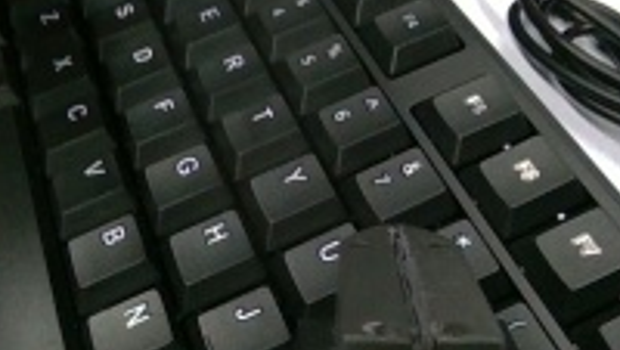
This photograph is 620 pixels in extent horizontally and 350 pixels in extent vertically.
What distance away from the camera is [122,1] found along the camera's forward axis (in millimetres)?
181

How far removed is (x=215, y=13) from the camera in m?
0.17

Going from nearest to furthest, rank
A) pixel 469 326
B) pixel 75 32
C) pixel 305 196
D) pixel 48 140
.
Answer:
1. pixel 469 326
2. pixel 305 196
3. pixel 48 140
4. pixel 75 32

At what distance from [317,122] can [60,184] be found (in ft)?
0.19

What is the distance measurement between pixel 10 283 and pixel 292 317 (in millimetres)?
58

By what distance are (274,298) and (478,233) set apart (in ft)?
0.13

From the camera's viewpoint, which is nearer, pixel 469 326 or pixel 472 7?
pixel 469 326

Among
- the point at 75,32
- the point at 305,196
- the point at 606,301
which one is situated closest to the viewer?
the point at 606,301

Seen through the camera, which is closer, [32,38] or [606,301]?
[606,301]

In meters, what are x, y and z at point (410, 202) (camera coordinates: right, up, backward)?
(0.019, -0.005, -0.127)

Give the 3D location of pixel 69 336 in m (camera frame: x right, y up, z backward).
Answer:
(-0.045, -0.031, -0.126)

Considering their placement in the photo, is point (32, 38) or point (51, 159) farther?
point (32, 38)

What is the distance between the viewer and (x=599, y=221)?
118 millimetres

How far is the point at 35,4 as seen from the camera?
0.19m

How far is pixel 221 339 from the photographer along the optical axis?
118mm

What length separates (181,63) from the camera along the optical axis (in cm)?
16.7

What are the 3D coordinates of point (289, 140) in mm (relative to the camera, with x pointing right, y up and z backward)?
(-4, 7, -143)

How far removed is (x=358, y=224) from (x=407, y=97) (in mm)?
32

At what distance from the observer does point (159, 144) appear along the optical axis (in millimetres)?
149

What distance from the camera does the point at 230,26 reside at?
0.17m

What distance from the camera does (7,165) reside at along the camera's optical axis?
154 millimetres

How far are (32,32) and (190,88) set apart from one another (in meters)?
0.05

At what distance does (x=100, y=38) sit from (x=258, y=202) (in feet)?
0.23
